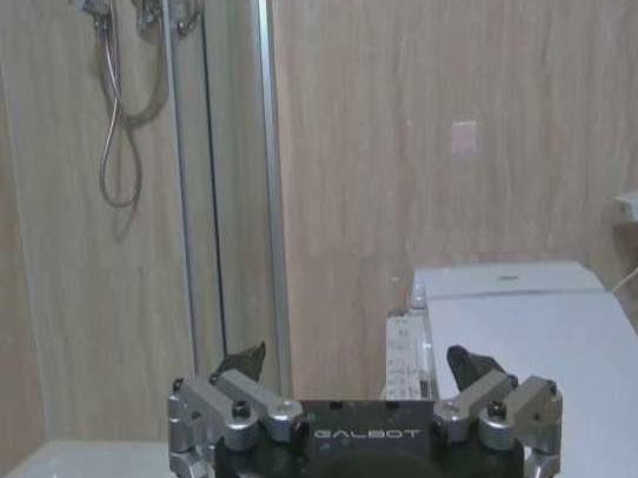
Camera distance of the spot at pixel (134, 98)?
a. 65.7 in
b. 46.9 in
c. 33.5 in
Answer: b.
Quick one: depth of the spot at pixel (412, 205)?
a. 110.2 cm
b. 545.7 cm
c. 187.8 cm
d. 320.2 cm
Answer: a.
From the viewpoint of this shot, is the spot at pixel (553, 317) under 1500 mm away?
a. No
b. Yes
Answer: b.
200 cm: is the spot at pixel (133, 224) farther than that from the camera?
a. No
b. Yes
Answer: a.
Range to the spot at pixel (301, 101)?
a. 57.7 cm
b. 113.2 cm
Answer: b.
